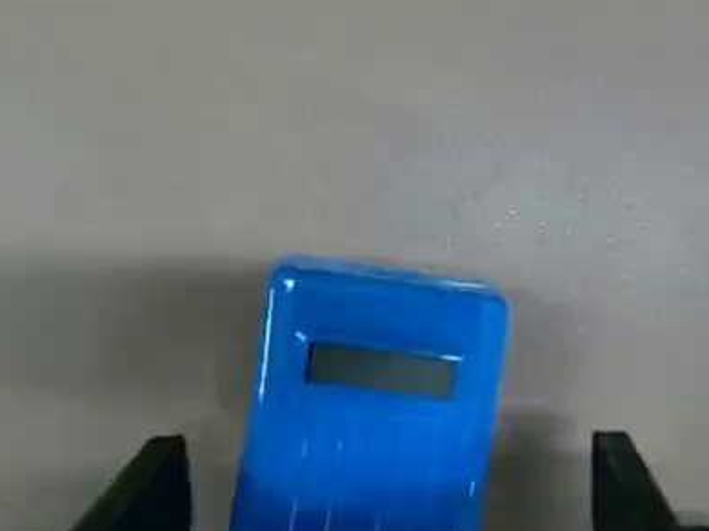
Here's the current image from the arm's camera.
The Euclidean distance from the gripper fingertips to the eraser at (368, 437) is 13 millimetres.
